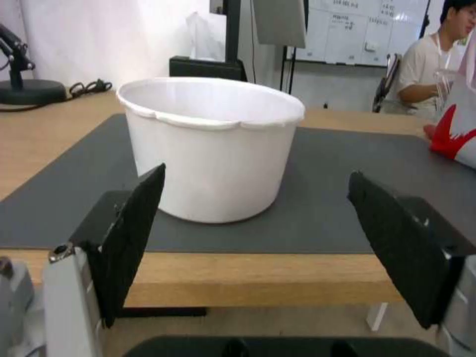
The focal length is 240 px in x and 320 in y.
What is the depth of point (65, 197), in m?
0.289
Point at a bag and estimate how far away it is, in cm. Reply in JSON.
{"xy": [453, 138], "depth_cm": 49.8}
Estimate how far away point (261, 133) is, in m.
0.238
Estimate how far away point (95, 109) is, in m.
0.589
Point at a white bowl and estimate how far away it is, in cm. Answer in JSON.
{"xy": [220, 133], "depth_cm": 22.5}
